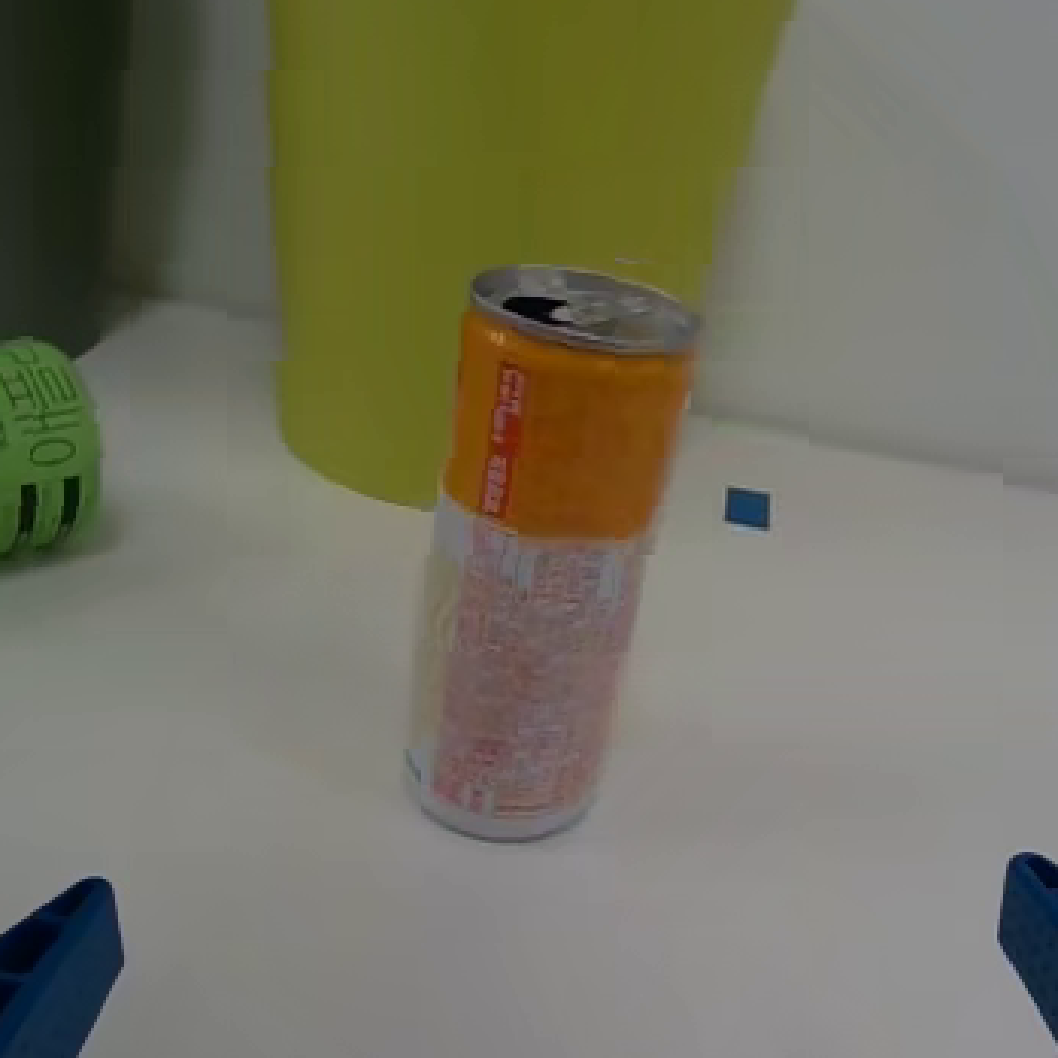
Of the light green bin at (489,165) and the orange-and-white can at (547,556), which lies nearer to the camera? Return JSON.
=> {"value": "orange-and-white can"}
What's the physical length of the orange-and-white can at (547,556)? (in cm) No need to be exact. Return JSON.
=> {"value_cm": 14}
Do you know how wide the orange-and-white can at (547,556) is? (in cm) No need to be exact. Return JSON.
=> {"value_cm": 5}
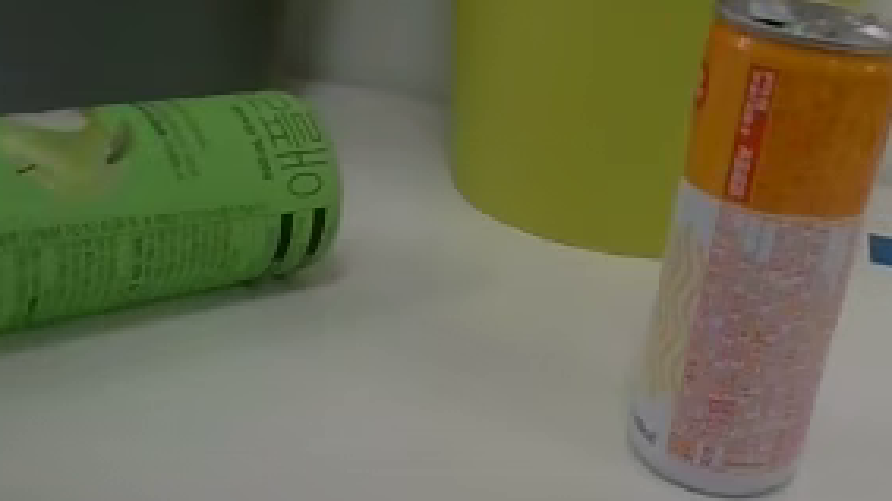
What's the physical length of the upright orange-and-white can at (767,247)? (in cm) No need to be exact. Return JSON.
=> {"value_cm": 14}
Do you know how wide the upright orange-and-white can at (767,247) is? (in cm) No need to be exact. Return JSON.
=> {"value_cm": 5}
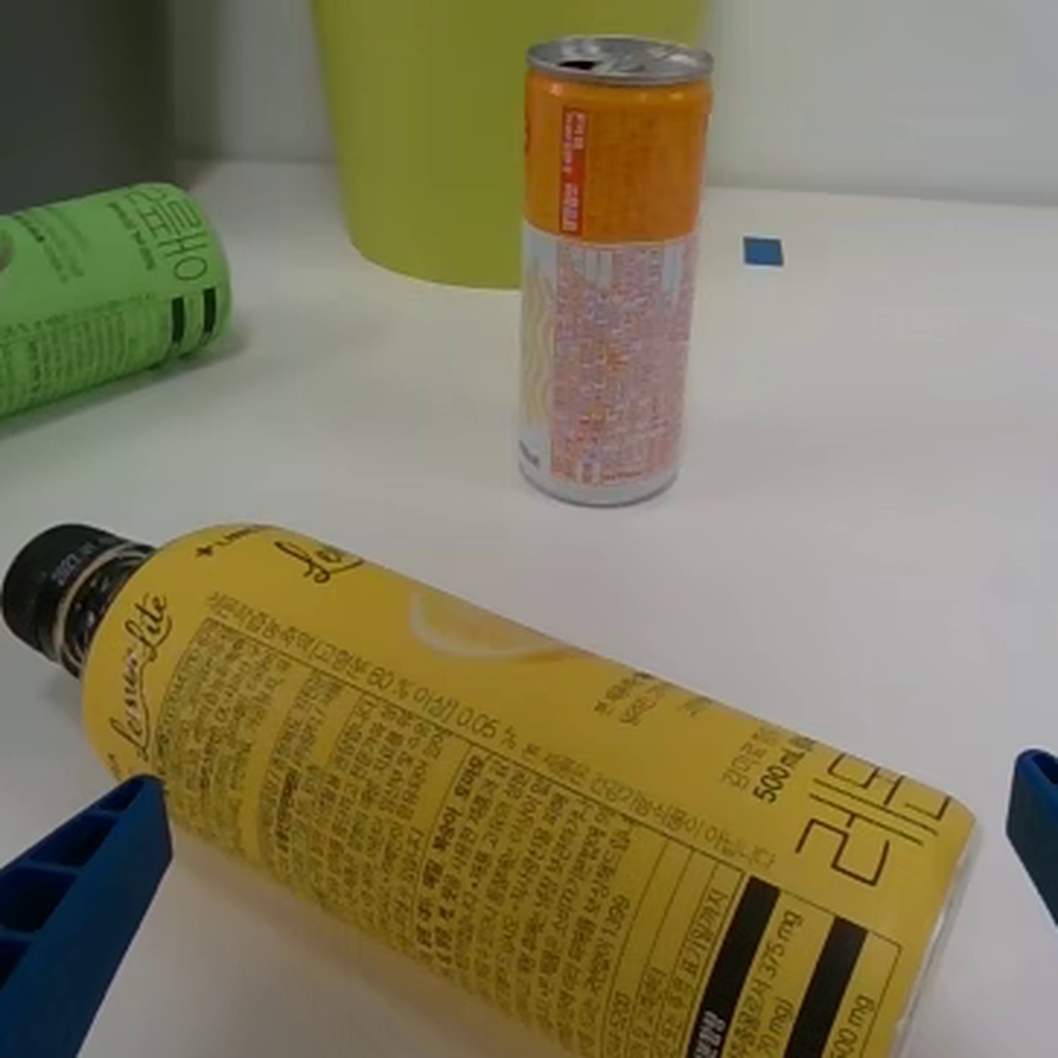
Do you know how wide the yellow-label plastic bottle at (508,846) is? (in cm) No need to be exact. Return JSON.
=> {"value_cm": 6}
